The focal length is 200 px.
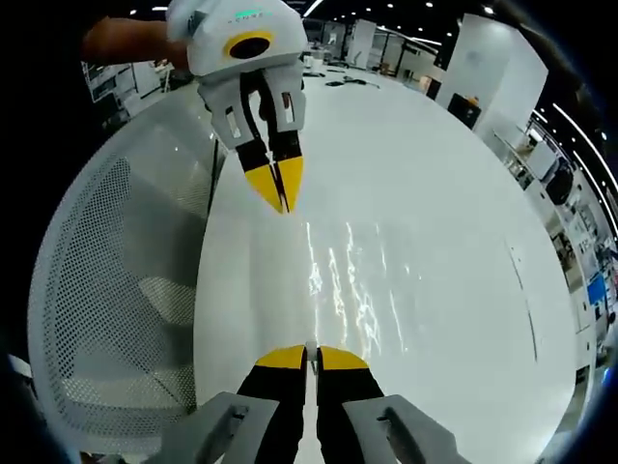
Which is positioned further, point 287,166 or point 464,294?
point 464,294

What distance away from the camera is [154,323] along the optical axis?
0.154 m

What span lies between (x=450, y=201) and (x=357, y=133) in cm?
25.0

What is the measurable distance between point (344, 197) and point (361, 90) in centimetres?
75.1

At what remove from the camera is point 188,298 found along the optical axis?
0.644 ft

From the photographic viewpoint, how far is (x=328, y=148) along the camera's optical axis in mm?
350

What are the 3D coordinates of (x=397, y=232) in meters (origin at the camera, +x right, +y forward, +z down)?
(0.121, 0.262, -0.021)

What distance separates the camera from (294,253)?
228mm

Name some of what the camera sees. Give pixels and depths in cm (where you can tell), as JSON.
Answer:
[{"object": "bag", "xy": [344, 279], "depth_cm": 21.8}, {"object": "bare forearm", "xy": [126, 41]}]

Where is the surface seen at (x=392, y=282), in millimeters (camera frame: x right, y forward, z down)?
(97, 222, 41)

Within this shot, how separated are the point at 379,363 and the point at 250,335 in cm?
13.2

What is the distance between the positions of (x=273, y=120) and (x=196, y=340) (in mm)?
212

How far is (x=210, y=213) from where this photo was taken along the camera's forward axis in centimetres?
24.4

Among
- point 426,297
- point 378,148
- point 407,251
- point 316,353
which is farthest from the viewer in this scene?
point 378,148

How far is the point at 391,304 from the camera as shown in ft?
0.684

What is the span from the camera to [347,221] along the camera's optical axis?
10.24 inches

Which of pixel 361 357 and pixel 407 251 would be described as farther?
pixel 407 251

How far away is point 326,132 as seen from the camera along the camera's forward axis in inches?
15.13
